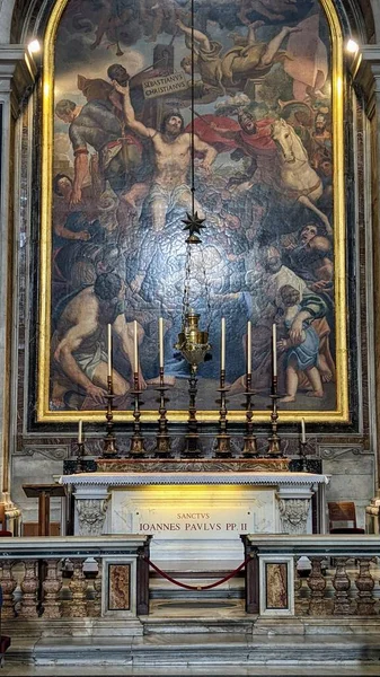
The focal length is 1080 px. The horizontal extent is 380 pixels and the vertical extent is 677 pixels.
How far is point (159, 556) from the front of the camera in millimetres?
11375

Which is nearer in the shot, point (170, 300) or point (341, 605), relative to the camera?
point (341, 605)

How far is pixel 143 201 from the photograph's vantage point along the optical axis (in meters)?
14.6

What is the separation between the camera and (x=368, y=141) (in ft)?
48.0

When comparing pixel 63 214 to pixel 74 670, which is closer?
pixel 74 670

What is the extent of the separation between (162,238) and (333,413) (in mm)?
3247

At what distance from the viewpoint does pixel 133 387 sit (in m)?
14.0

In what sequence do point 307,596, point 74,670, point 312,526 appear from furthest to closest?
point 312,526, point 307,596, point 74,670

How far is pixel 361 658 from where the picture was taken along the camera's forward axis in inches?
345

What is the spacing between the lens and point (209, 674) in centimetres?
836

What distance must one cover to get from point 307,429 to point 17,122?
18.5 ft

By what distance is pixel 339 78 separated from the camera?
1485cm

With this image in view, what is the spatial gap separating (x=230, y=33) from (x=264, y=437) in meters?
5.59

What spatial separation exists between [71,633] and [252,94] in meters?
8.39

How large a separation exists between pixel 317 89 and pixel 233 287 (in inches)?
118

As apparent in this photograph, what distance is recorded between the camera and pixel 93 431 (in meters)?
14.0

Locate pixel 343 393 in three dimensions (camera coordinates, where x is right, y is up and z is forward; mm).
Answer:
(2004, -714, 14172)

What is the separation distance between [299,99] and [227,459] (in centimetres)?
557

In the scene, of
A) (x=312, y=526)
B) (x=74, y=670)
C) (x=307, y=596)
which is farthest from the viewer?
(x=312, y=526)

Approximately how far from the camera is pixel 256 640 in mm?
8984

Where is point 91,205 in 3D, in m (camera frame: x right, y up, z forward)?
(-1.32, 1.78, 14.60)

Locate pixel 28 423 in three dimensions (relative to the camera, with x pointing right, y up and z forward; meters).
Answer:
(-2.09, -1.11, 14.09)

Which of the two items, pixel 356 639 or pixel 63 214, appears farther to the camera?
pixel 63 214
